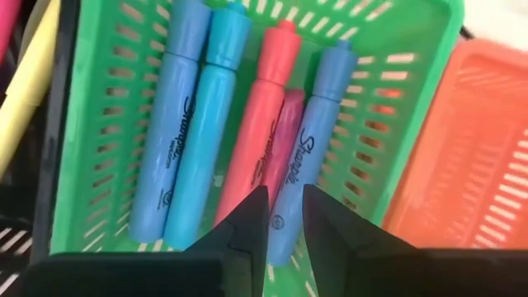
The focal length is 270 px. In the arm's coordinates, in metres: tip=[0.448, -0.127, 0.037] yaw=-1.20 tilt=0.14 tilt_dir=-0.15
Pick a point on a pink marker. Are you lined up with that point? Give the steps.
Pink marker: at (281, 42)
Where the gripper would land: (278, 172)
Offset right in the picture ≈ 0.001 m
Offset up in the picture ≈ 0.063 m
Picture right, in the arm's axes = (cos(yaw), sin(yaw)) = (cos(-1.20), sin(-1.20)) = (0.362, -0.932)
Picture up, in the arm's axes = (-sin(yaw), cos(yaw)) = (0.932, 0.362)
Move = offset right × picture right + offset up × picture up = 0.001 × (0.362, -0.932) + 0.063 × (0.932, 0.362) = (0.059, 0.022) m
Target = tip + move = (0.448, -0.127) + (0.059, 0.022) = (0.507, -0.105) m
Length of the move = √(0.059² + 0.022²) = 0.063 m
Lined up (within 0.02 m)? 0.063 ≥ 0.02, so no
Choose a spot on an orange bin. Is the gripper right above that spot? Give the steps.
Orange bin: at (459, 207)
Where the gripper would land: (278, 172)
Offset right in the picture ≈ 0.123 m
Offset up in the picture ≈ -0.033 m
Picture right, in the arm's axes = (cos(yaw), sin(yaw)) = (cos(-1.20), sin(-1.20)) = (0.362, -0.932)
Picture up, in the arm's axes = (-sin(yaw), cos(yaw)) = (0.932, 0.362)
Move = offset right × picture right + offset up × picture up = 0.123 × (0.362, -0.932) + (-0.033) × (0.932, 0.362) = (0.014, -0.127) m
Target = tip + move = (0.448, -0.127) + (0.014, -0.127) = (0.462, -0.254) m
Length of the move = √(0.014² + (-0.127)²) = 0.128 m
Lined up (within 0.02 m)? 0.128 ≥ 0.02, so no
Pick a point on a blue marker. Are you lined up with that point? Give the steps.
Blue marker: at (338, 62)
Where the gripper would land: (278, 172)
Offset right in the picture ≈ 0.029 m
Offset up in the picture ≈ 0.054 m
Picture right, in the arm's axes = (cos(yaw), sin(yaw)) = (cos(-1.20), sin(-1.20)) = (0.362, -0.932)
Picture up, in the arm's axes = (-sin(yaw), cos(yaw)) = (0.932, 0.362)
Move = offset right × picture right + offset up × picture up = 0.029 × (0.362, -0.932) + 0.054 × (0.932, 0.362) = (0.061, -0.007) m
Target = tip + move = (0.448, -0.127) + (0.061, -0.007) = (0.509, -0.134) m
Length of the move = √(0.061² + (-0.007)²) = 0.061 m
Lined up (within 0.02 m)? 0.061 ≥ 0.02, so no
